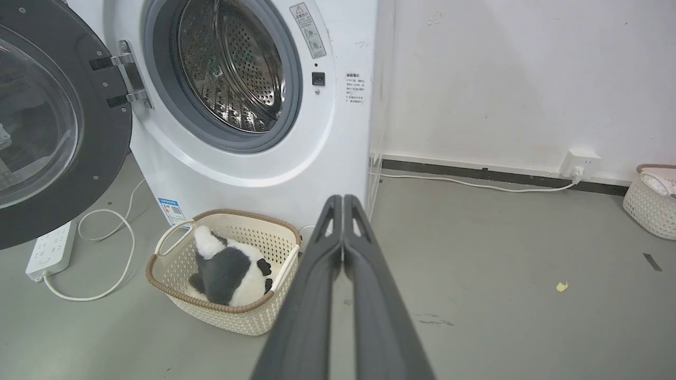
[INFO] nearest to cam (the surface at (100, 16)|the surface at (508, 287)): the surface at (100, 16)
[INFO] direct distance the surface at (100, 16)–the surface at (310, 54): 42.2 centimeters
[INFO] the surface at (310, 54) depth estimate: 42.4 centimeters
[INFO] the surface at (559, 332) vs the surface at (501, 234) farther: the surface at (501, 234)
[INFO] the surface at (495, 21) depth: 73.1 centimeters
